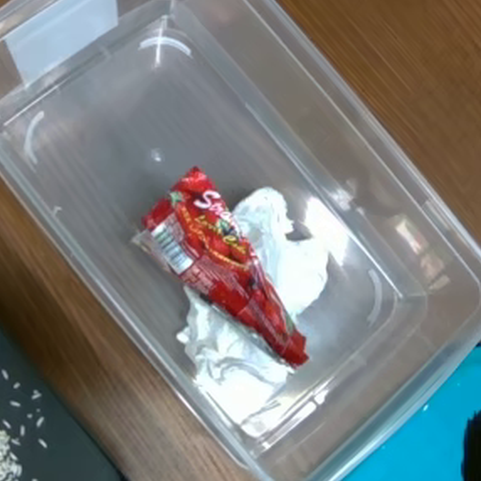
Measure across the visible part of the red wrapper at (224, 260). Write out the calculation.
True size ≈ 12.5 cm
Endpoints: (163, 199), (305, 341)
Size in the image = sqrt((305 - 163)^2 + (341 - 199)^2) = 201 px
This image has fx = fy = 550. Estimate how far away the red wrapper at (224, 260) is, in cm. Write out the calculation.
Depth = focal length * true size / size in the image = 550 * 12.5 / 201 = 34.2 cm
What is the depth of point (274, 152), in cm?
42.3
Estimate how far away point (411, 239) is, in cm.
37.4
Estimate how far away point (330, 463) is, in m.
0.298
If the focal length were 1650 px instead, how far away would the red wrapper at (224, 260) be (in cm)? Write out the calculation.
Depth = focal length * true size / size in the image = 1650 * 12.5 / 201 = 102.6 cm
